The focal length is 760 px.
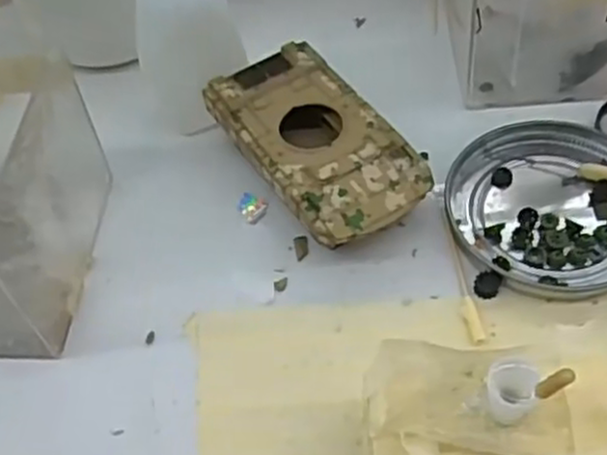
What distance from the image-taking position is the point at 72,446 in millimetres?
252

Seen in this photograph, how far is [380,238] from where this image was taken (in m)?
0.291

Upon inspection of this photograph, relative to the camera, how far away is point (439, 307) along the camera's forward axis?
0.269 m

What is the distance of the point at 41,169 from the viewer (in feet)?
1.036

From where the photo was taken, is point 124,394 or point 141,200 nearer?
point 124,394

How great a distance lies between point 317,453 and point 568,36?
210 mm

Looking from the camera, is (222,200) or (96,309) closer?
(96,309)

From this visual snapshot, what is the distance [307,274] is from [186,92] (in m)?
0.095

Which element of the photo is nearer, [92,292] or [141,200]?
[92,292]

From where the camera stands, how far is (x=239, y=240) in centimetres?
29.8

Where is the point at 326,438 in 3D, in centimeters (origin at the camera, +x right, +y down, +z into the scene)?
(0.7, 6.7, 24.4)

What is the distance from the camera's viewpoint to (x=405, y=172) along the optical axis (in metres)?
0.281

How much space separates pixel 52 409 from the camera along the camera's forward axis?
261mm

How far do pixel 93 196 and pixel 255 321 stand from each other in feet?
0.303

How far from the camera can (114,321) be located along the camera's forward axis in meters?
0.278

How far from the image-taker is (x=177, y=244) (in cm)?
30.0

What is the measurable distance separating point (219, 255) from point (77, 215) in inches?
2.44

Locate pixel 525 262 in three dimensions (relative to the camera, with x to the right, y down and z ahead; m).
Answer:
(0.081, 0.013, 0.277)

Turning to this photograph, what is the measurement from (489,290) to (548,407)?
0.064 m

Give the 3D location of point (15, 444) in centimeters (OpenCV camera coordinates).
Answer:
(-9.5, 7.2, 25.4)

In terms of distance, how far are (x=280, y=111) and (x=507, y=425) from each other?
0.153m
